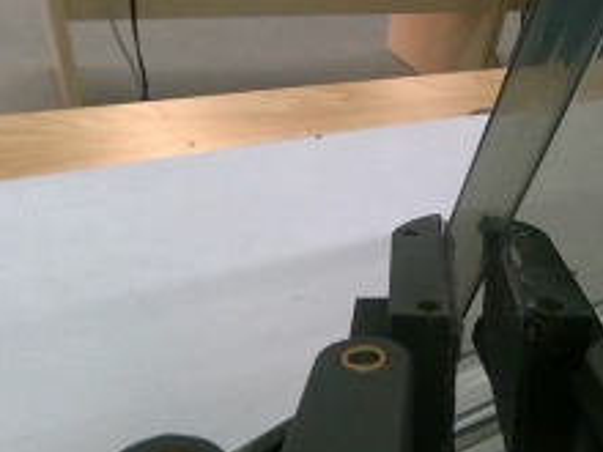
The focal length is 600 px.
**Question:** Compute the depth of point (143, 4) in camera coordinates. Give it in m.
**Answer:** 1.408

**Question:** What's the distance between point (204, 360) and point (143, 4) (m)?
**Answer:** 1.348

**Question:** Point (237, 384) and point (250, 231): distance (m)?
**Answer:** 0.082

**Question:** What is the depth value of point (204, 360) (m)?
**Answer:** 0.206

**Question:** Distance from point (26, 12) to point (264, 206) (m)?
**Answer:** 2.424

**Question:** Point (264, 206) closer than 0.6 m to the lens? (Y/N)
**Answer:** Y

